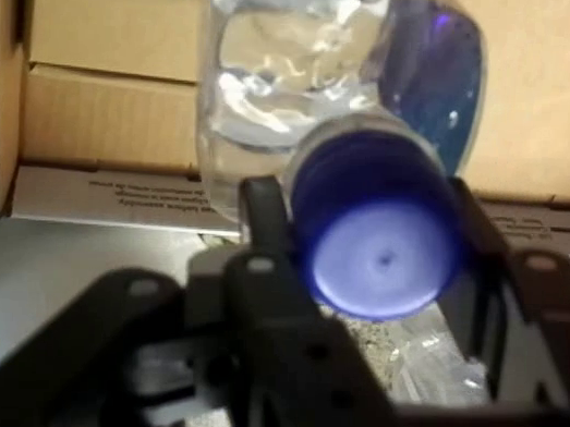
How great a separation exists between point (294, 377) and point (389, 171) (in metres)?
0.059

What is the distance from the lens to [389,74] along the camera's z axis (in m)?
0.187

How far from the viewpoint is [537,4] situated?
36.9 centimetres

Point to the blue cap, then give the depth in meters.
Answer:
[381,260], 0.146 meters

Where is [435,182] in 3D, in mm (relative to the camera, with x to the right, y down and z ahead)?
(27, -6, 148)

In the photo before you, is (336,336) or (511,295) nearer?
(336,336)

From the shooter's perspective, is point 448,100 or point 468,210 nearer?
point 468,210

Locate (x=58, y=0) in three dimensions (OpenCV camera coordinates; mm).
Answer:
(-88, -83, 298)

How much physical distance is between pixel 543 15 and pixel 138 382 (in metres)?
0.316

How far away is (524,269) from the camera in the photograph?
0.434 feet

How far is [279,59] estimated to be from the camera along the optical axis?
190 millimetres

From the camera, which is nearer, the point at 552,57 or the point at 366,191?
the point at 366,191

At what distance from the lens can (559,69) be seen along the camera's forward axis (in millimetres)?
393

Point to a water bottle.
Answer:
(296, 36)

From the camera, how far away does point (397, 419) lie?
90 mm

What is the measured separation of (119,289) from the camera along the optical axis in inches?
4.66

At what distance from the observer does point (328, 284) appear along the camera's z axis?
14.7cm

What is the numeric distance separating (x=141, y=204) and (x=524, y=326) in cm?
26.8
